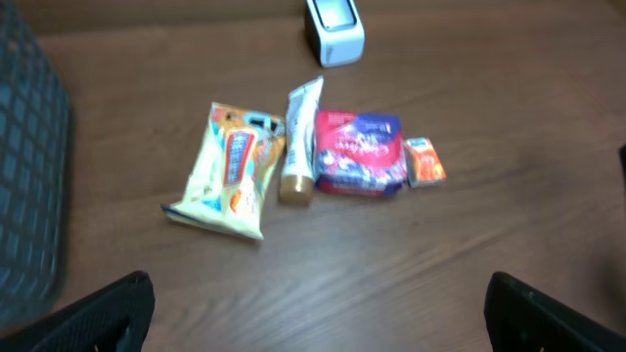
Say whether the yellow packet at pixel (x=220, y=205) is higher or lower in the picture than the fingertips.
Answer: higher
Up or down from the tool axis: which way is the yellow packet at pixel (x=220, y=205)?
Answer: down
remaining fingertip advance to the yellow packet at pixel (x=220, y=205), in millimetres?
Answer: roughly 288 mm
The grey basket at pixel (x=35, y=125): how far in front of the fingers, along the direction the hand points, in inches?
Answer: roughly 10.9 in
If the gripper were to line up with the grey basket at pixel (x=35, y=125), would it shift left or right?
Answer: left
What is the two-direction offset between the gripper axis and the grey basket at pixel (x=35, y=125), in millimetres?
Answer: left: 318 mm / down: 33 mm
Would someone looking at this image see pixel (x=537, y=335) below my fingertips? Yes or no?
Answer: yes
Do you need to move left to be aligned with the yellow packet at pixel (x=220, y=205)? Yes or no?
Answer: yes
